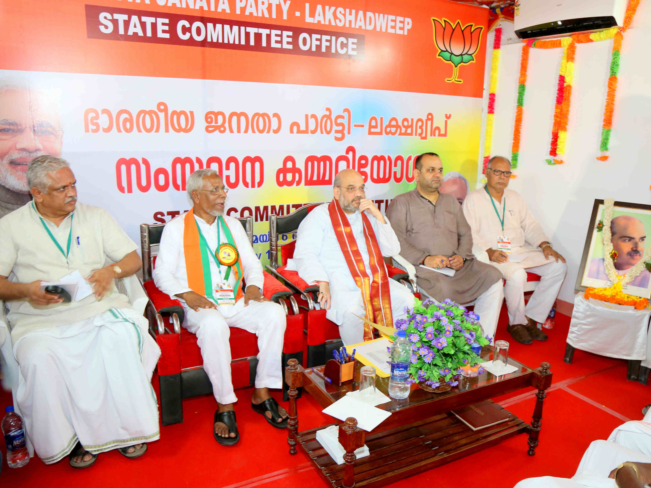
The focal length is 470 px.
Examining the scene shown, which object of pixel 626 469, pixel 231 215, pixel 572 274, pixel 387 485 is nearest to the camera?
pixel 626 469

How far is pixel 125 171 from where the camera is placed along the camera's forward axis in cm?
370

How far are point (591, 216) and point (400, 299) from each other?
1911mm

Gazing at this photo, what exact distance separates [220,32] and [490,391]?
331 centimetres

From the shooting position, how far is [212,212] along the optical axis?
3.38m

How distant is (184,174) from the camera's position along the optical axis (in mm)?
3925

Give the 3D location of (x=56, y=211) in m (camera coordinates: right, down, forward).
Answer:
(-1.62, -0.19, 2.84)

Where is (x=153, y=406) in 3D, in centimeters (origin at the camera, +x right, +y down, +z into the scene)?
(-100, 94, 274)

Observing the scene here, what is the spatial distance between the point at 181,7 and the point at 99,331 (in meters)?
2.52

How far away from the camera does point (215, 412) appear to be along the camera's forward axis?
310 cm

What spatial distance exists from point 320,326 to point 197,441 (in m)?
1.10

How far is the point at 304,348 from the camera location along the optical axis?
11.4 ft

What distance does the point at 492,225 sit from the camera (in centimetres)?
480

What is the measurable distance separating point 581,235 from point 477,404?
8.83ft

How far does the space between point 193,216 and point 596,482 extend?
2785 millimetres

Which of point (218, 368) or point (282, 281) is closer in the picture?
point (218, 368)

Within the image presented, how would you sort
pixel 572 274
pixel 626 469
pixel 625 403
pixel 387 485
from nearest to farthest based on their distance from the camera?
pixel 626 469
pixel 387 485
pixel 625 403
pixel 572 274

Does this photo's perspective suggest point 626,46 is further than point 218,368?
Yes

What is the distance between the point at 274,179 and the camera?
14.2ft

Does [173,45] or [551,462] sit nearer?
[551,462]

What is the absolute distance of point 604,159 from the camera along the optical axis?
183 inches

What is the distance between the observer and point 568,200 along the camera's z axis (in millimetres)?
5011

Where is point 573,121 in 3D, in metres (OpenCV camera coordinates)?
(2.54, -1.26, 4.88)
